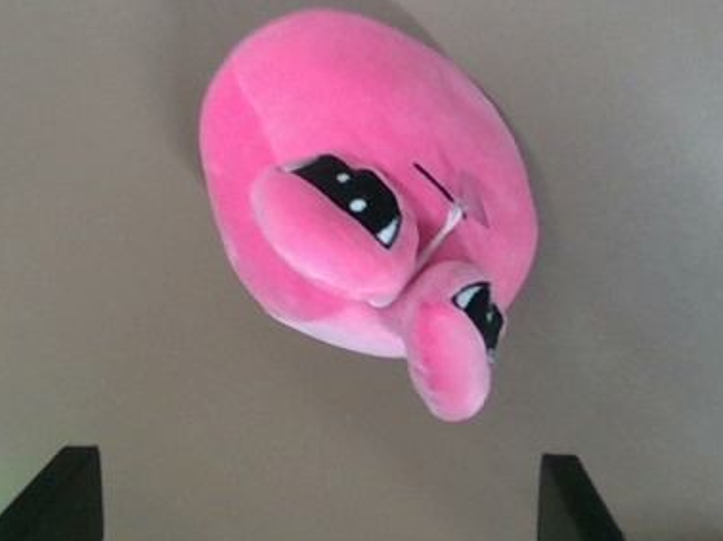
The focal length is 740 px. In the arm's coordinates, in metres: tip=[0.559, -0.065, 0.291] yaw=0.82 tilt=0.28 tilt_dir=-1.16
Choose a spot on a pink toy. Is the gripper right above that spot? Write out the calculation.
Pink toy: pixel (368, 176)
Where the gripper would land: (368, 307)
Error right in the picture ~ -0.004 m
Error up in the picture ~ 0.036 m
Picture right, in the arm's axes = (cos(yaw), sin(yaw)) = (cos(0.82), sin(0.82)) = (0.682, 0.731)
Picture up, in the arm's axes = (-sin(yaw), cos(yaw)) = (-0.731, 0.682)
Move = error right * picture right + error up * picture up = -0.004 * (0.682, 0.731) + 0.036 * (-0.731, 0.682) = (-0.029, 0.022) m
Goal = tip + move = (0.559, -0.065) + (-0.029, 0.022) = (0.530, -0.043) m
Length of the move = sqrt((-0.029)**2 + 0.022**2) = 0.036 m
Lined up (within 0.02 m)? 0.036 >= 0.02, so no
